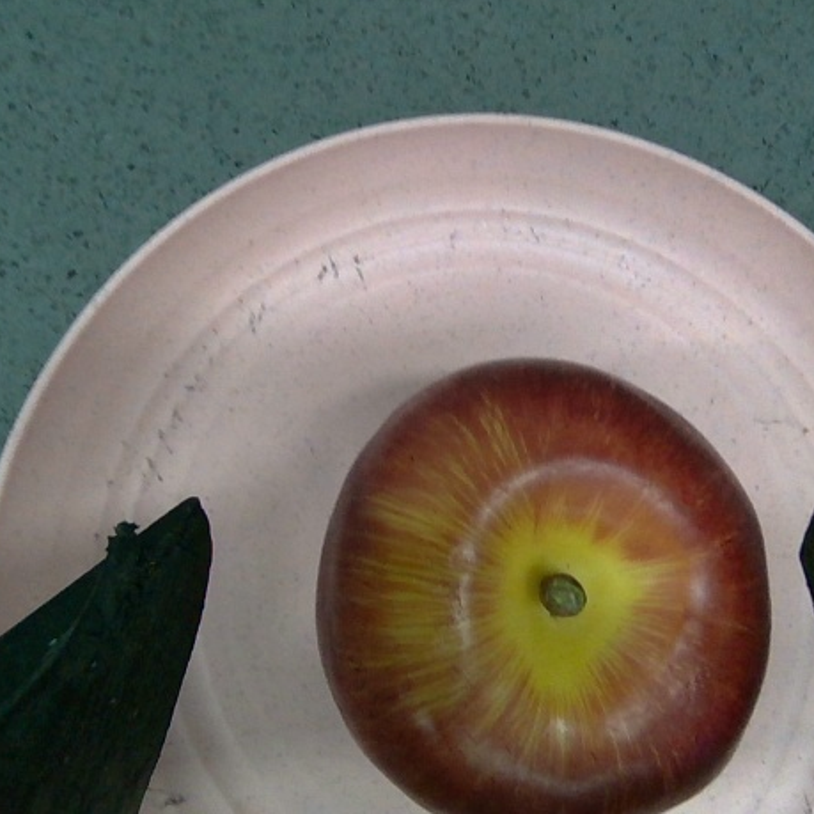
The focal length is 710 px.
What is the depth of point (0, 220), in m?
0.20
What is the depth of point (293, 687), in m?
0.16
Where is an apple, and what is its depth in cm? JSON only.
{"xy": [543, 591], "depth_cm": 10.2}
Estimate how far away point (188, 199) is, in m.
0.20
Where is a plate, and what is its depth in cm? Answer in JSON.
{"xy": [389, 256], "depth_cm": 18.9}
